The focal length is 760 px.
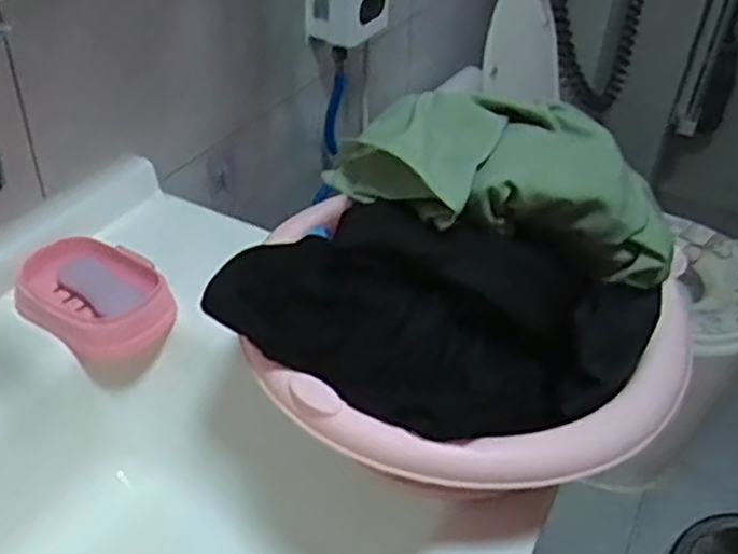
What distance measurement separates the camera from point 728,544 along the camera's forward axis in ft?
4.312

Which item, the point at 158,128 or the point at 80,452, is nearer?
the point at 80,452

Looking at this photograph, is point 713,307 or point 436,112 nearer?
point 436,112

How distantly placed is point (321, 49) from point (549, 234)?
670 mm

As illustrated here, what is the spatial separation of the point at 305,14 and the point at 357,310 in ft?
2.216

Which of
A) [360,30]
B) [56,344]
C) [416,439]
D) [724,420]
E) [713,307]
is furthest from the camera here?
[724,420]

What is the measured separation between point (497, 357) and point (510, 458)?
5.8cm

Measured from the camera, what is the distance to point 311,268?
460mm

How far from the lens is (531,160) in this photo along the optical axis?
46.4 cm

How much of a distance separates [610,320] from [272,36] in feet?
2.288

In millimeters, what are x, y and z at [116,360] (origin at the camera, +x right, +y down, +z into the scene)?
(-209, 69, 631)

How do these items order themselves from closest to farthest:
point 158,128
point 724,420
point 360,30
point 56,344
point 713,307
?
point 56,344 < point 158,128 < point 360,30 < point 713,307 < point 724,420

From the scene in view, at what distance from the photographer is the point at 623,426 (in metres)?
0.442

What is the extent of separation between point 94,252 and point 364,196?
0.303 m

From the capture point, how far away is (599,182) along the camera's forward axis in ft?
1.534

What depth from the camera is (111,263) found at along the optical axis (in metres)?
0.661

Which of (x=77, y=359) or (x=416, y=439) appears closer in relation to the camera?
(x=416, y=439)

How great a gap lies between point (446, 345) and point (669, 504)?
1.226m

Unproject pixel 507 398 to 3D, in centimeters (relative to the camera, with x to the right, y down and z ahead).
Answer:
(8.0, 7.0, 44.2)

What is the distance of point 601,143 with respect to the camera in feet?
1.614

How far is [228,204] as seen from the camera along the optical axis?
3.131ft

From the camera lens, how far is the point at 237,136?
3.197 feet

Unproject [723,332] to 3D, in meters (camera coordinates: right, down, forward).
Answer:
(0.558, 0.087, 1.206)
